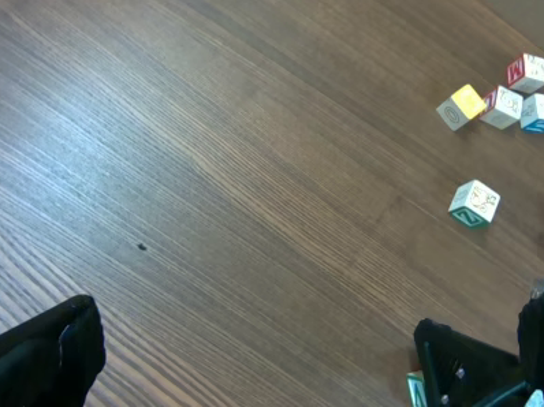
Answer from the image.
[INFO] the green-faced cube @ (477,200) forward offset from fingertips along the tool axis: 28 cm
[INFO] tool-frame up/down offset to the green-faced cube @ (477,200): 14 cm down
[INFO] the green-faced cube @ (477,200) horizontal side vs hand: right
